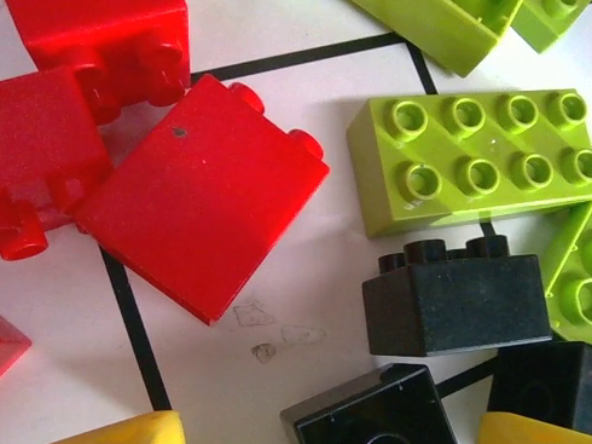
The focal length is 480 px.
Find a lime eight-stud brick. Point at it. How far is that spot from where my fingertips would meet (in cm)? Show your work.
Where the fingertips would meet: pixel (328, 435), depth ≈ 9.4 cm
Lime eight-stud brick: pixel (481, 156), depth ≈ 12.1 cm
Forward = object depth - fingertip depth = 12.1 - 9.4 = 2.7 cm
Right of the fingertips ≈ 3.9 cm
Down from the fingertips ≈ -6.1 cm
Straight-line distance = √(forward² + right² + down²) = √(2.7² + 3.9² + (-6.1)²) = 7.7 cm
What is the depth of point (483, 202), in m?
0.119
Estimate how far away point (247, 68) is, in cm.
13.0
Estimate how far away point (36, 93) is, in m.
0.086
